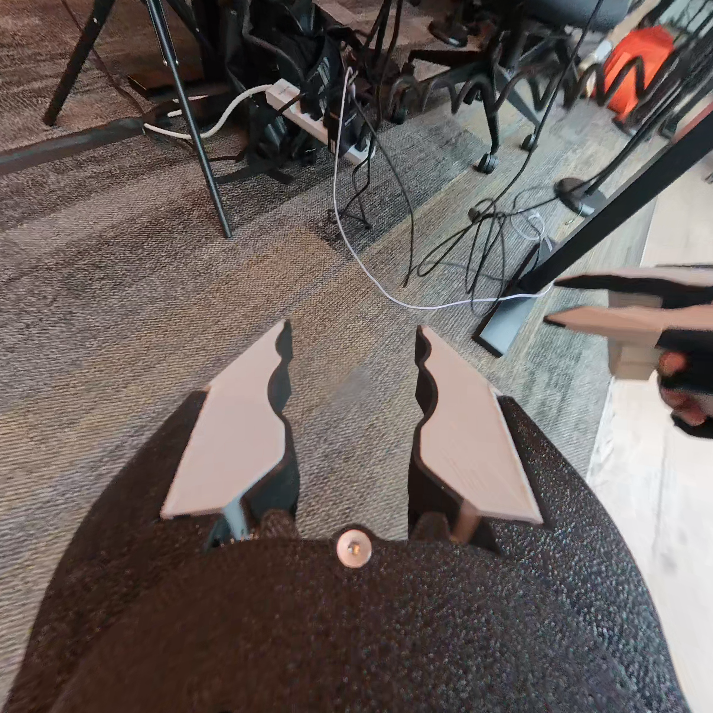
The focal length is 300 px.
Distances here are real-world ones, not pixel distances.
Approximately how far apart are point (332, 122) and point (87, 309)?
571 millimetres

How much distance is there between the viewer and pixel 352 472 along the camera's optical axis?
0.547 metres

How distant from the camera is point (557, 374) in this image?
2.532 feet

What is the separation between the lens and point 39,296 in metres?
0.553

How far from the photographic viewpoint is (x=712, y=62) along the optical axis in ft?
1.246

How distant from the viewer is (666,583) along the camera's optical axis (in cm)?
58.7

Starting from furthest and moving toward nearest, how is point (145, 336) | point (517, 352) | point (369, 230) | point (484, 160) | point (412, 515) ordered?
point (484, 160) > point (369, 230) > point (517, 352) > point (145, 336) > point (412, 515)

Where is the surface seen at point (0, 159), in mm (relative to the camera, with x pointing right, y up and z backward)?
(-789, 435, -662)

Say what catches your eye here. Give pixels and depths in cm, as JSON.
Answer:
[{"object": "white power strip", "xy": [303, 123], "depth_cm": 62.3}, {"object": "black table leg", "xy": [617, 212], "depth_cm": 62.0}]

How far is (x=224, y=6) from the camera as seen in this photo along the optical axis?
67.0cm

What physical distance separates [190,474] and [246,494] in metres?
0.015

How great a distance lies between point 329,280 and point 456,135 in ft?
3.284

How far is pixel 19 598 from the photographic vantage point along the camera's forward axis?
38.0cm

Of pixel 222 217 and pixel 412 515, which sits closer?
pixel 412 515

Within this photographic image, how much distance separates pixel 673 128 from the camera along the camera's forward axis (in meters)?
1.918

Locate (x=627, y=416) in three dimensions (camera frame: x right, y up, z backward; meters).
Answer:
(0.689, -0.152, -0.761)

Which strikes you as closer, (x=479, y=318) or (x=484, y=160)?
(x=479, y=318)

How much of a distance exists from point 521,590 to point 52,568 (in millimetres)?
610
